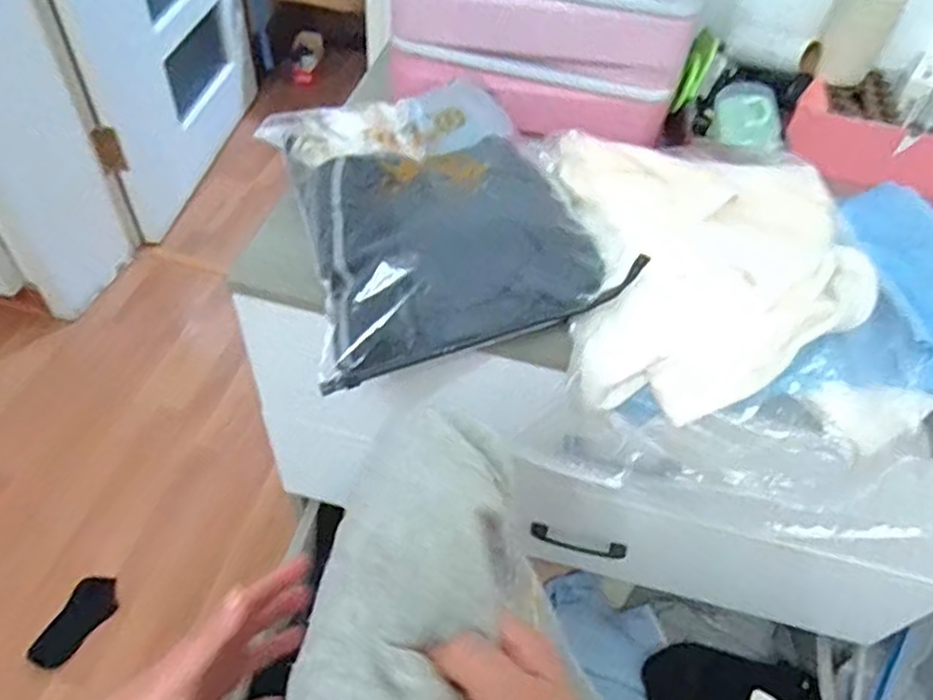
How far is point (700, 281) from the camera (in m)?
0.555
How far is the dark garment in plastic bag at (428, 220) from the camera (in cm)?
60.4
